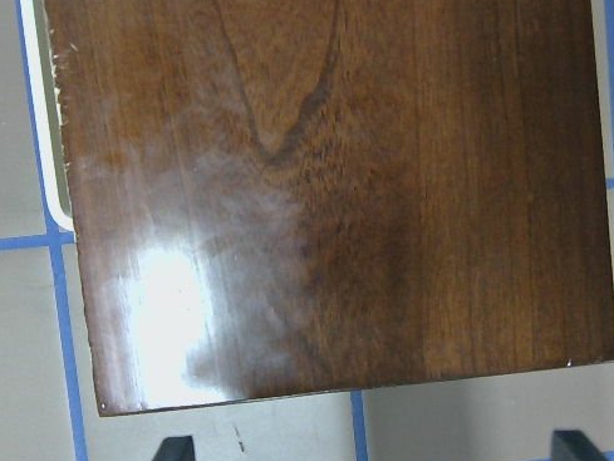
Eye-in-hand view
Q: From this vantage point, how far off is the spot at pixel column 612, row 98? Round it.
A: 0.49 m
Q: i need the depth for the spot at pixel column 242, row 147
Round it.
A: 0.27 m
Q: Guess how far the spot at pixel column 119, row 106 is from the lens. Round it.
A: 0.27 m
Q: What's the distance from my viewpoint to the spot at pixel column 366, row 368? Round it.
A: 0.27 m
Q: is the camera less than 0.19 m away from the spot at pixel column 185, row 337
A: no
